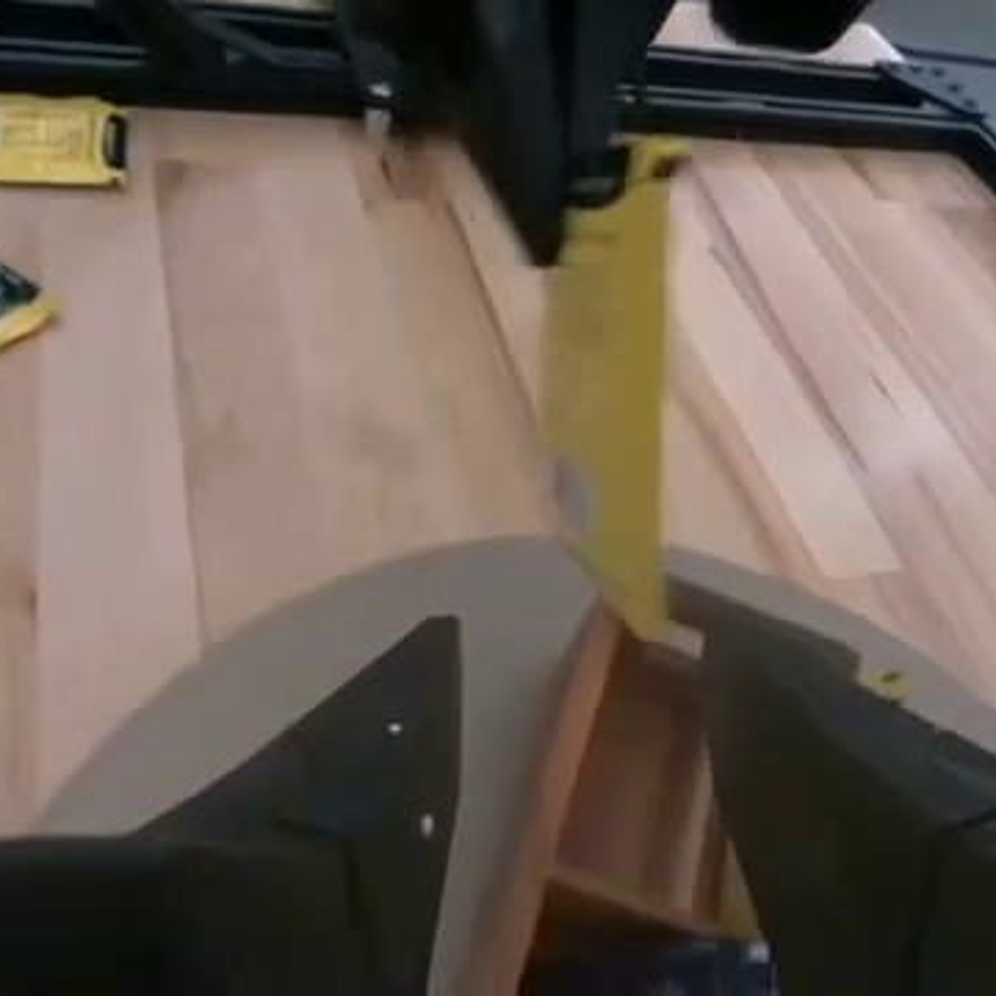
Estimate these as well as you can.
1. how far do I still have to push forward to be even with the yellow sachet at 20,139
Estimated 32.6 cm.
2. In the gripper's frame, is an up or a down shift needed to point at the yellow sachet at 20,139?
It's up.
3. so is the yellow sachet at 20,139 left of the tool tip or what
Yes.
